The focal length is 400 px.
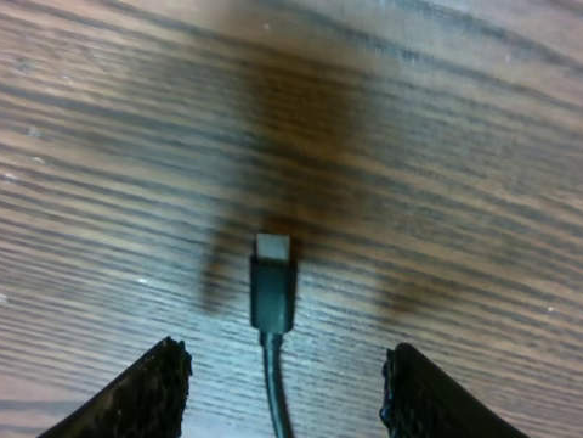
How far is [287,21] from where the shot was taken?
0.09 meters

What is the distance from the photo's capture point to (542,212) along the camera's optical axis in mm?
97

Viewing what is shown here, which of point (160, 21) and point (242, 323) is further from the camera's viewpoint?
point (242, 323)

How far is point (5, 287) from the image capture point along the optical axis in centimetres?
11.1

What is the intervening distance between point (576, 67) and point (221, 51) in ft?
0.26

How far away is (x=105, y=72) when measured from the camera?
0.297ft

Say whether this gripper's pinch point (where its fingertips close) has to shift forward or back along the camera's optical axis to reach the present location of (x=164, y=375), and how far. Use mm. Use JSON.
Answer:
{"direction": "back", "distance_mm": 18}

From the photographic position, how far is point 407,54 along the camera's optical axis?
0.284ft

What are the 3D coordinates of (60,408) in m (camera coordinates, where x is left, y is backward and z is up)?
(0.074, -0.125, -0.060)

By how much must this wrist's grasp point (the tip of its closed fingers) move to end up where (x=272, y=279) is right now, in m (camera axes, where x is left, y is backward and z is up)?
(0.005, -0.005, 0.019)

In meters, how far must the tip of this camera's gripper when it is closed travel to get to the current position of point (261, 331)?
0.01

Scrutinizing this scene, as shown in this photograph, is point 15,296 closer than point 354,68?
No

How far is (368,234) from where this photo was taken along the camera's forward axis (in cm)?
10.1

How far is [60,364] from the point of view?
0.12 metres

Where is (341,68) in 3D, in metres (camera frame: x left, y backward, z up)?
(-0.011, -0.088, 0.034)

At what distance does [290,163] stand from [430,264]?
0.04 meters

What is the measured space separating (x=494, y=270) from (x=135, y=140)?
97mm

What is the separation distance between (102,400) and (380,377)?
0.259ft

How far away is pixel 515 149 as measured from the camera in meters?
0.09

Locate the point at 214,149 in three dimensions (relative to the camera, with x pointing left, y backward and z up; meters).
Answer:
(0.019, -0.095, 0.017)

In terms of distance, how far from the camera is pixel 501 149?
0.09 metres

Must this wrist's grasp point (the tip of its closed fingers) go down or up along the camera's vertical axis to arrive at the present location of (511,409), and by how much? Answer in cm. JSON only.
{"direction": "down", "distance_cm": 2.3}

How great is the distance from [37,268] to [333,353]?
8.6 cm
